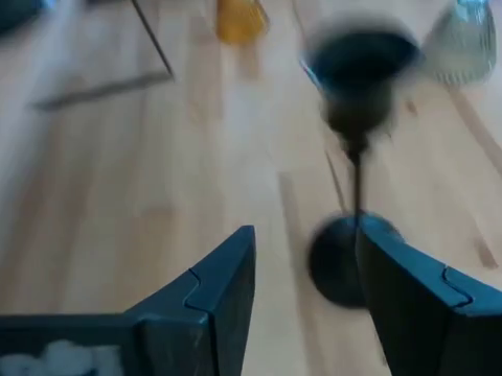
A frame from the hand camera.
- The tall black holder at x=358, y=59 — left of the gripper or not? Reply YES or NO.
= NO
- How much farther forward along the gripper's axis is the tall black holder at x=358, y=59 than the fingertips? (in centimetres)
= 2.6
